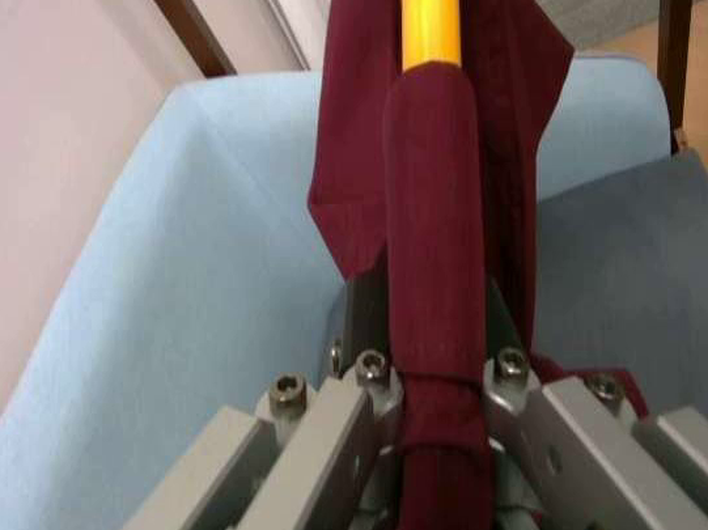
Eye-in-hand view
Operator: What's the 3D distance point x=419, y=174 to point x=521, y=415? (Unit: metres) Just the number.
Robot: 0.050
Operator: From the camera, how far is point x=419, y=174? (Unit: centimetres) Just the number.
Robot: 11.0
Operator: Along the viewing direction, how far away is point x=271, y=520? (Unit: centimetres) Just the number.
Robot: 6.4
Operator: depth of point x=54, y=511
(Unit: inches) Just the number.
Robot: 16.3
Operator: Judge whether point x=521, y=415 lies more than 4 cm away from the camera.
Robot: Yes
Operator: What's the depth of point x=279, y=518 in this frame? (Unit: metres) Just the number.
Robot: 0.064
